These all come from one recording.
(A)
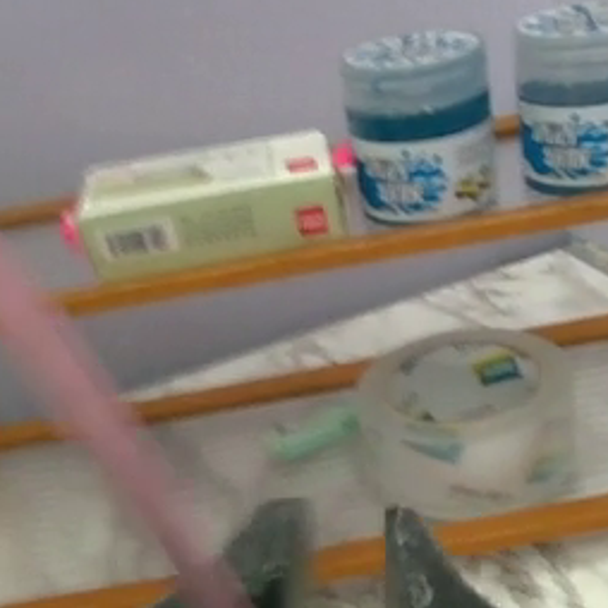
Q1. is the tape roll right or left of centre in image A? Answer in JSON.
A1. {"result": "right"}

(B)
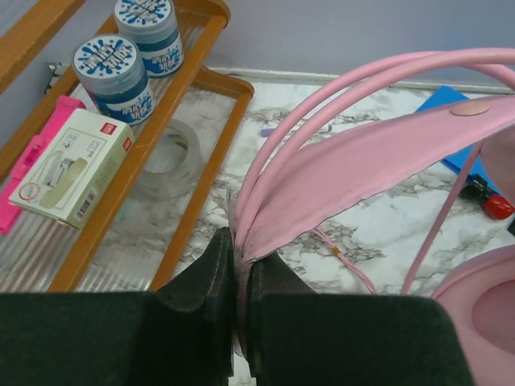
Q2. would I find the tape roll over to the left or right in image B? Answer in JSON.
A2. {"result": "left"}

